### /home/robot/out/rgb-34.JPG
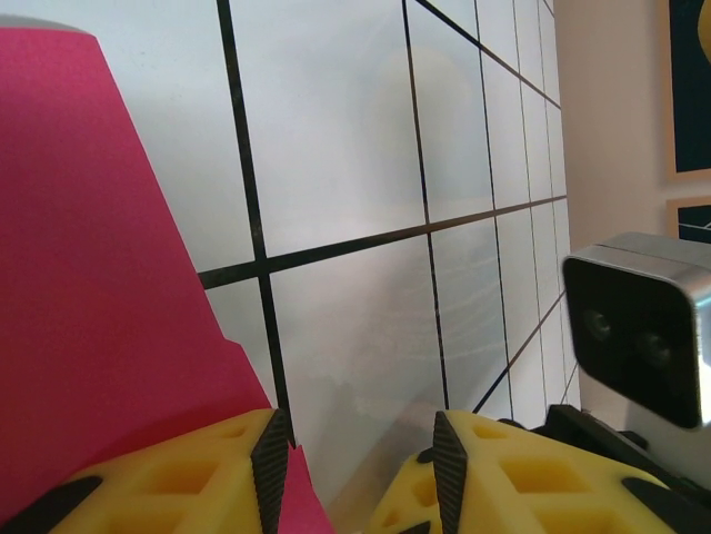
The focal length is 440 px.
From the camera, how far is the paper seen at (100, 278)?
72 mm
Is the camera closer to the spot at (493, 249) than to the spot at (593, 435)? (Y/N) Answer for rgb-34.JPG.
N
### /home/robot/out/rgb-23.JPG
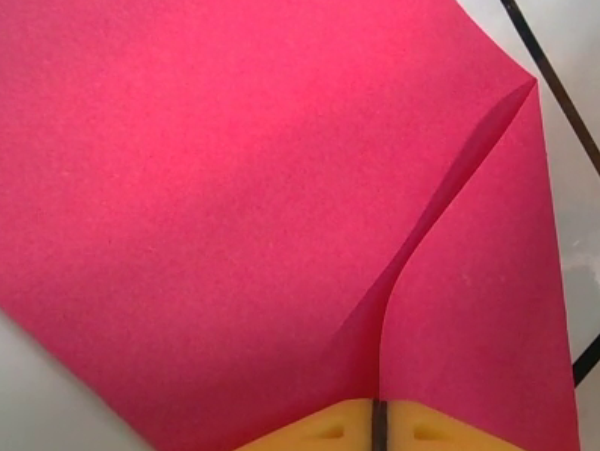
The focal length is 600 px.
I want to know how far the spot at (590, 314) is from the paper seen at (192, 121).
87 mm
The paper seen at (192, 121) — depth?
95 mm
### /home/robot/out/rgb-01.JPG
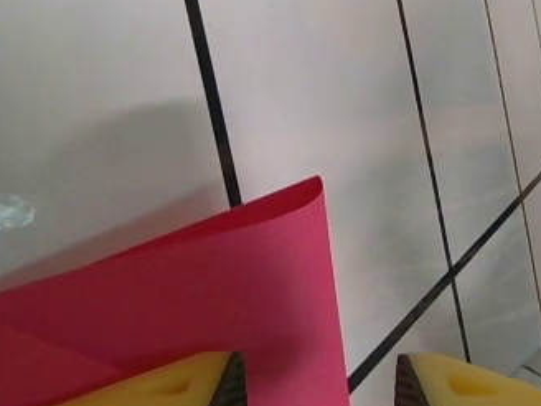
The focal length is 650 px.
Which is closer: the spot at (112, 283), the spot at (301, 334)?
the spot at (112, 283)
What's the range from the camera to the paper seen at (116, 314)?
91 mm
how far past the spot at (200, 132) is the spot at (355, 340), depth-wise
40 mm
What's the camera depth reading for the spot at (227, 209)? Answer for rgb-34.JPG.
101 mm
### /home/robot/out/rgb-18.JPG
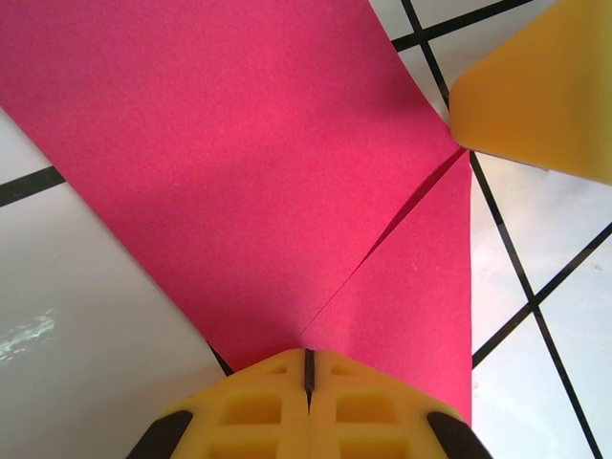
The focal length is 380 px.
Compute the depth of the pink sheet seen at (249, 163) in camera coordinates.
94 mm
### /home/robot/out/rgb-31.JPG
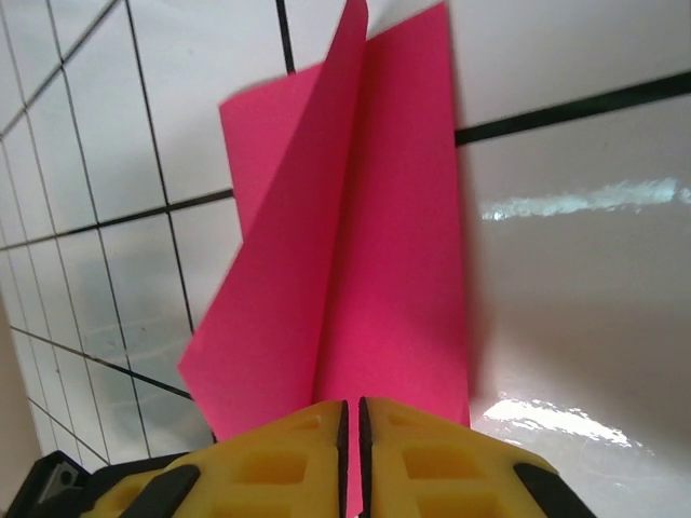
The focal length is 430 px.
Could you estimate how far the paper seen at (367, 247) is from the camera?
126 mm
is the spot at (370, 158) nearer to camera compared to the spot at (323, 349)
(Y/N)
Y
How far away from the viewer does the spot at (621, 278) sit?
85 mm
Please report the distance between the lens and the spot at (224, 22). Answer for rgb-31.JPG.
150 mm
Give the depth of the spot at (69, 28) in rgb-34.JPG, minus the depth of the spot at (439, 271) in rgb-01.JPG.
-131 mm
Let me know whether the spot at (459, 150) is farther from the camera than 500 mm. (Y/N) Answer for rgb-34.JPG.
N
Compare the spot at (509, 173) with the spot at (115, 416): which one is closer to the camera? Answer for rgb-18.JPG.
the spot at (115, 416)
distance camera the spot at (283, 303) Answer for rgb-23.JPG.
96 mm
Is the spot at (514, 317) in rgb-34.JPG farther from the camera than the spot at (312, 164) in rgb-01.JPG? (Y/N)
Y
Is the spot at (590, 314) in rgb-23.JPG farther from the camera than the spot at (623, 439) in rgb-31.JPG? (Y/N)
Y
